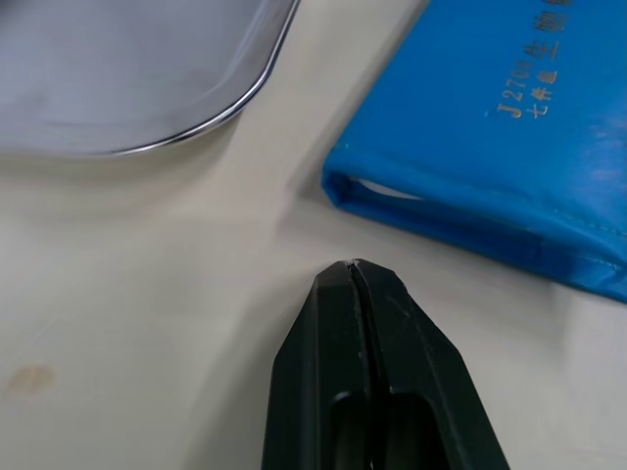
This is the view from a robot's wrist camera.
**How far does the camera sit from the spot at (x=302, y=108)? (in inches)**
4.9 in

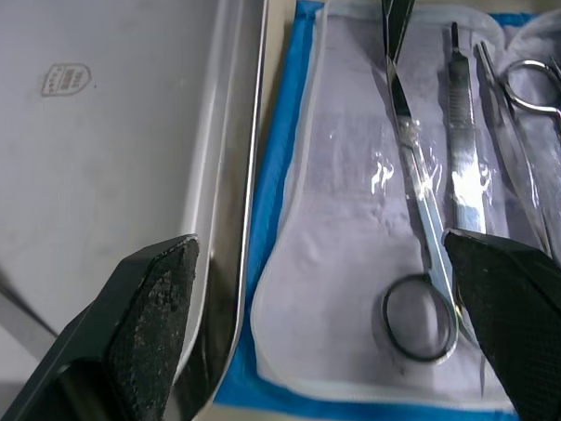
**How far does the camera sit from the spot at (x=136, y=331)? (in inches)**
2.5 in

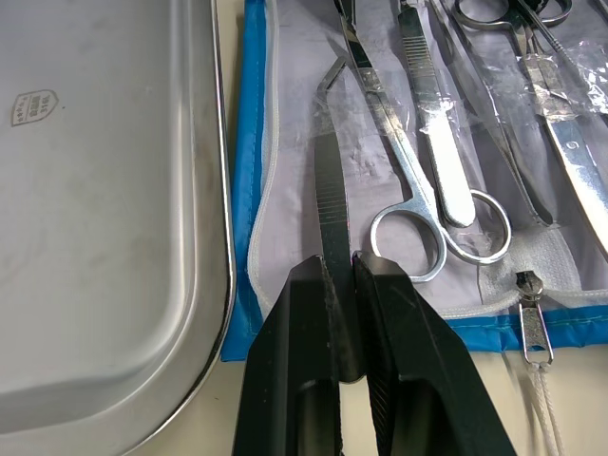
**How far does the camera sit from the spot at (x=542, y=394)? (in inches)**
4.3 in

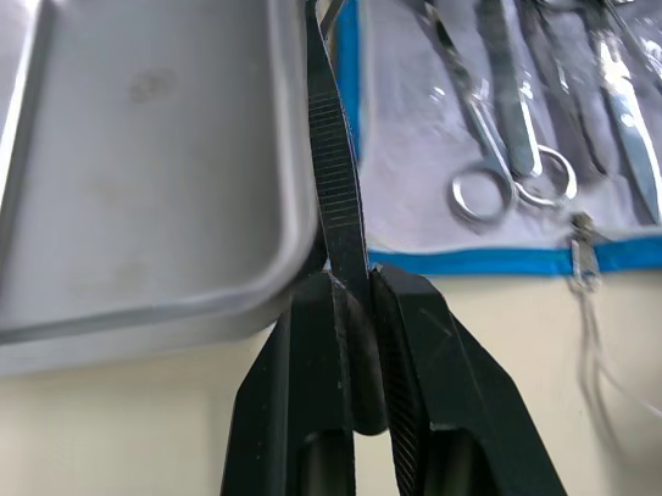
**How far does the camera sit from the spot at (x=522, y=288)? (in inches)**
6.8 in

